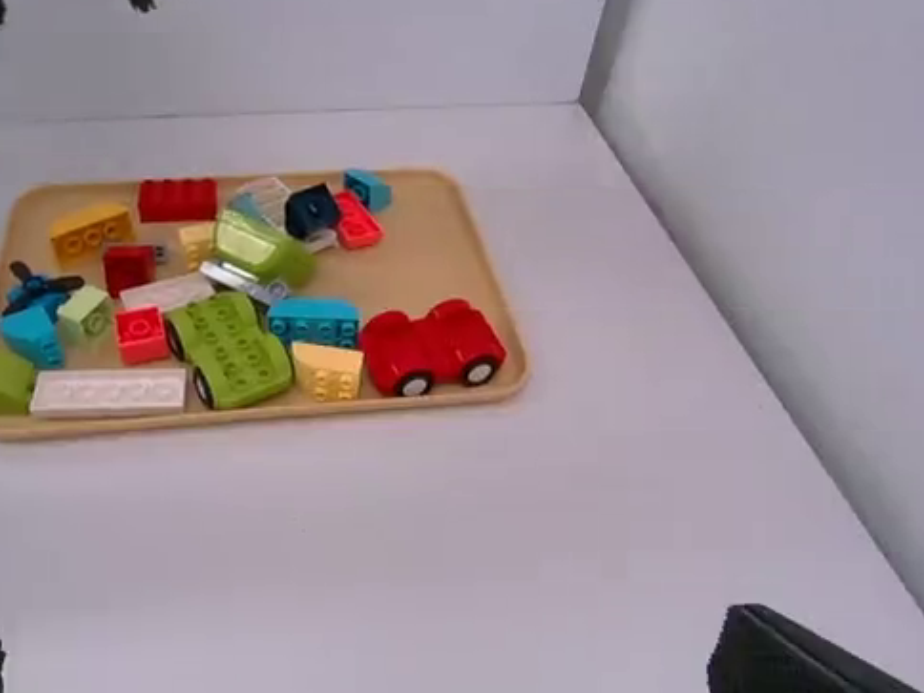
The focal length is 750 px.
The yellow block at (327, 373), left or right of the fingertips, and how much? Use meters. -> 0.022 meters to the left
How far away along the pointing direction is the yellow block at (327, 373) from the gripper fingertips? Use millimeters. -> 367 millimeters
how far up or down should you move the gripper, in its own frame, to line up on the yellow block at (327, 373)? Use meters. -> 0.136 meters down
